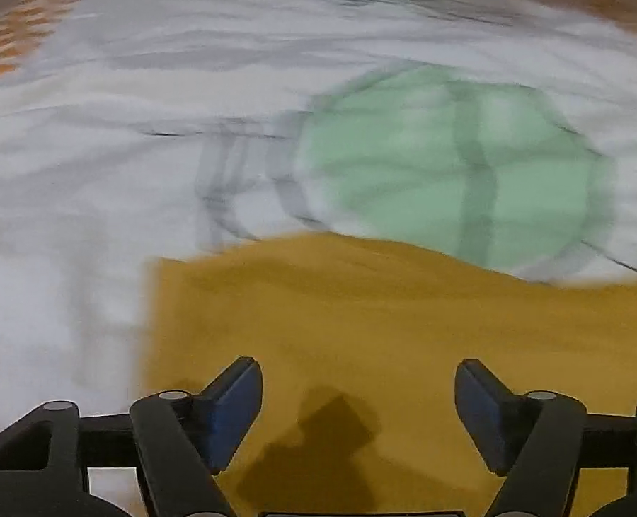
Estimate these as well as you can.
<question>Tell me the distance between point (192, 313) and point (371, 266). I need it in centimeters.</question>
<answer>9.3 centimeters</answer>
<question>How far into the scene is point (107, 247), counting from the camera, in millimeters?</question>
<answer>255 millimeters</answer>
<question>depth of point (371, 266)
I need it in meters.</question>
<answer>0.265 meters</answer>
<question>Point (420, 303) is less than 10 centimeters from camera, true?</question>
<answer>nope</answer>
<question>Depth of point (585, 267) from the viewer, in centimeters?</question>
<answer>28.1 centimeters</answer>
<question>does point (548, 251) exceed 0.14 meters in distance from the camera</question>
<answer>yep</answer>
